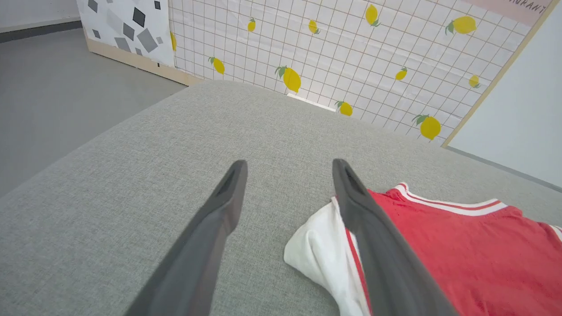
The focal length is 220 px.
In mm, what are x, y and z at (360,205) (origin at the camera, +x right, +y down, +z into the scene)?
(28, 17, 77)

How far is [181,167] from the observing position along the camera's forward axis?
0.234 meters

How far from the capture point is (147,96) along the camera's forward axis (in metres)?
0.946

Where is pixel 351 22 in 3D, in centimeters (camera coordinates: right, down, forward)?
(23.8, -45.8, 71.2)

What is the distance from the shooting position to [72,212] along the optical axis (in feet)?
0.594

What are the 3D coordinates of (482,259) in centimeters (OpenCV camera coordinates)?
(18.5, 9.3, 19.2)

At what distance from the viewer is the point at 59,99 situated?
0.815m

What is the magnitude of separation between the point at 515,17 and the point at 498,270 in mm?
820

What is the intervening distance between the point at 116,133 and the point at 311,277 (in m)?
0.278

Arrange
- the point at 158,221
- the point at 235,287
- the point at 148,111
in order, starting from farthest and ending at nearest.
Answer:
the point at 148,111, the point at 158,221, the point at 235,287

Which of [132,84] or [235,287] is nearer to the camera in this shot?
[235,287]

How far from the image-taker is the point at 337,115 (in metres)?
0.409

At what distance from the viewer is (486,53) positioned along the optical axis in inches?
25.70

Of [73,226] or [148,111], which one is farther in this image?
[148,111]

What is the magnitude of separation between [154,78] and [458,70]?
1286 mm

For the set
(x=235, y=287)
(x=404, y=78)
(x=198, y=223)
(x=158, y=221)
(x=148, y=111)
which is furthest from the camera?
(x=404, y=78)

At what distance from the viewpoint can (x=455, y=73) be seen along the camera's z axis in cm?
71.1

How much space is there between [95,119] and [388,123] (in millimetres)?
1125

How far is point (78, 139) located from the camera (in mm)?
692

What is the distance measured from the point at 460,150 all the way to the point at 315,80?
787 millimetres

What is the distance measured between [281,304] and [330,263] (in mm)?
46

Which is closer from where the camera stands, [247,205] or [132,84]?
[247,205]

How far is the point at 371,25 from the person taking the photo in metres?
0.700
